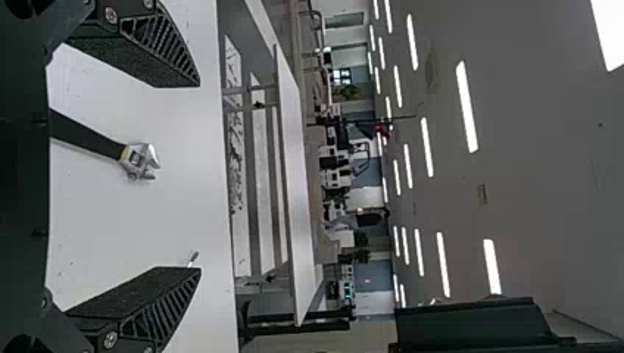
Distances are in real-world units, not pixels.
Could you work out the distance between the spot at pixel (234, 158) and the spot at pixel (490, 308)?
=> 7.2 feet
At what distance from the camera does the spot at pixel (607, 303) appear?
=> 7.3 feet
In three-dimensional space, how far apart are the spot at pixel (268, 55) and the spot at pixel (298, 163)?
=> 11.8 feet
